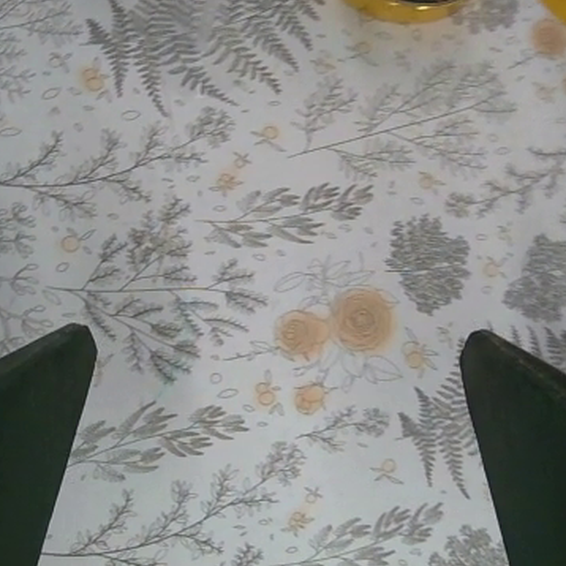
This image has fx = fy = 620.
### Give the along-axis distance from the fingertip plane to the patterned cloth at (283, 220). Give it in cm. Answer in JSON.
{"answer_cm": 17.8}

